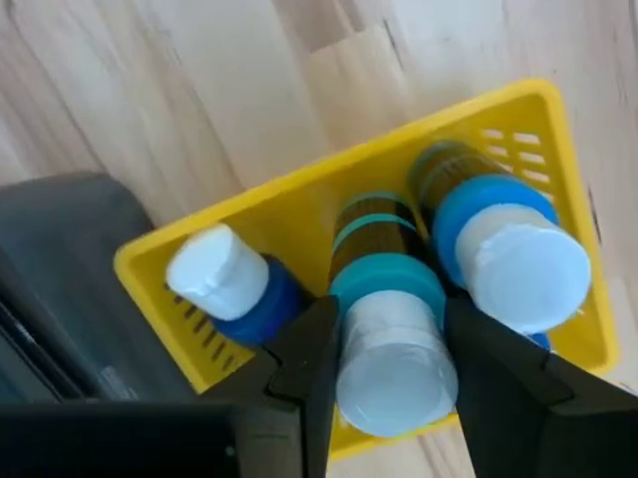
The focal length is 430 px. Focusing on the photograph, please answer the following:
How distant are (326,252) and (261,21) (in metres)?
0.102

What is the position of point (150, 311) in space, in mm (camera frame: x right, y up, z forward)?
(-59, -26, 158)

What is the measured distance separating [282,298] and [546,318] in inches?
3.39

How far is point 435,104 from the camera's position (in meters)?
0.180

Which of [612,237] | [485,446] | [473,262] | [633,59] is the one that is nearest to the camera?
[485,446]

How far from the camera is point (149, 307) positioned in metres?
0.158

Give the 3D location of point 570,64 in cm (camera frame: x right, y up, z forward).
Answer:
(10.4, 7.2, 16.9)

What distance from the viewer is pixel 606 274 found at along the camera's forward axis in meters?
0.199

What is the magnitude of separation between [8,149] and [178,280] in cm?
12.4

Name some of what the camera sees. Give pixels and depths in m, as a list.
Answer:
- yellow tray (538, 106): 0.128 m

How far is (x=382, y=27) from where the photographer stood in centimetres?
17.1

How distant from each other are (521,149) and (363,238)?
0.229 ft

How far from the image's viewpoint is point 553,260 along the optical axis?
0.092 metres

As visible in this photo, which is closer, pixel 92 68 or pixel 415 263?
pixel 415 263

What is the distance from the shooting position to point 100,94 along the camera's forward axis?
0.191m

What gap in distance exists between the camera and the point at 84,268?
161 millimetres

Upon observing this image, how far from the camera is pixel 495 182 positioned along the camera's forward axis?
0.376ft
